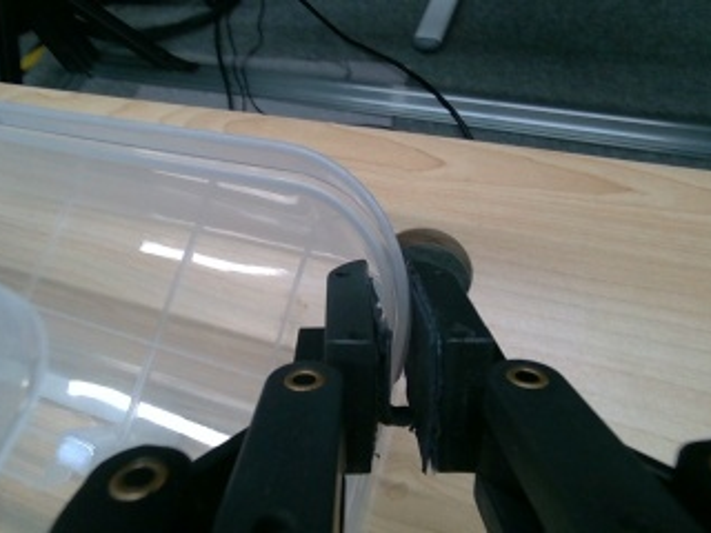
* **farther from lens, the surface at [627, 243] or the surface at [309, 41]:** the surface at [309, 41]
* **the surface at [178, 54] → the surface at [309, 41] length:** 0.4 m
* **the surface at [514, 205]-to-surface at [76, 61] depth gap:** 1.1 m
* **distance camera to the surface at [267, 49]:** 1.3 m
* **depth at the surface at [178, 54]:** 1.4 m
